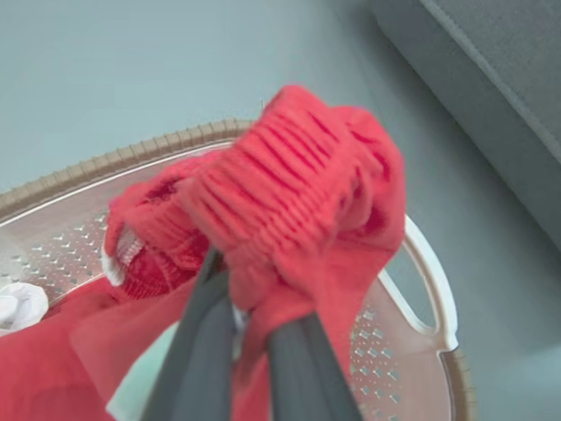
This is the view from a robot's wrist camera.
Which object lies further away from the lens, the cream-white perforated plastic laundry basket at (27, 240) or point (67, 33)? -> Point (67, 33).
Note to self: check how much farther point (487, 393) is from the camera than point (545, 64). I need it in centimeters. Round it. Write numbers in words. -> Seven centimetres.
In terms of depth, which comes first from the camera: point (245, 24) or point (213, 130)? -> Point (213, 130).
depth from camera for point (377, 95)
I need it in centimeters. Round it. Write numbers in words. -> Forty-six centimetres.
